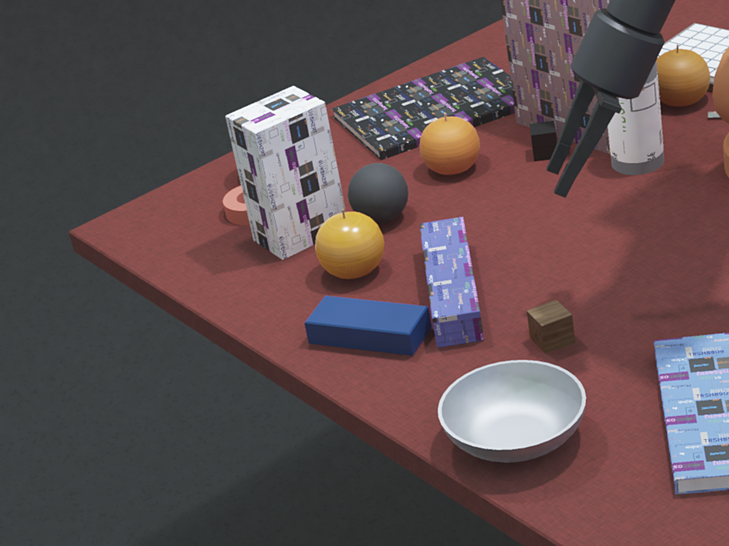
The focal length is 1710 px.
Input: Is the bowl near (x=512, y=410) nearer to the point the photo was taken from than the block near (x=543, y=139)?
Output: Yes.
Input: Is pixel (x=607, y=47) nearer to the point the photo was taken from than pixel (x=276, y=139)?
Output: Yes.
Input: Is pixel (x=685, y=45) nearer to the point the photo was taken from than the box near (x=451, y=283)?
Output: No.
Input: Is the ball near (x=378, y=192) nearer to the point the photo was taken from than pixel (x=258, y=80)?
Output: Yes.
